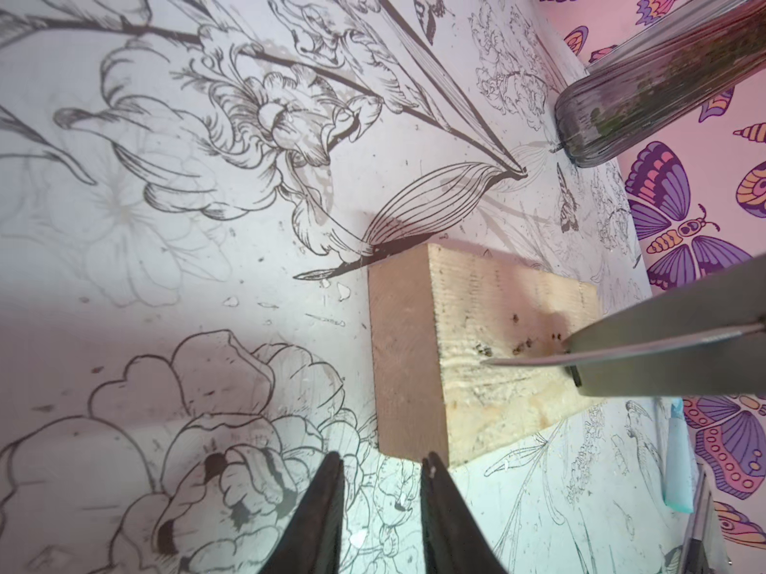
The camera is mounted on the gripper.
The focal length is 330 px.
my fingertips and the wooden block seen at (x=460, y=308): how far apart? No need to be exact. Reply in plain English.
The separation between the fingertips and the wooden block measures 3 inches.

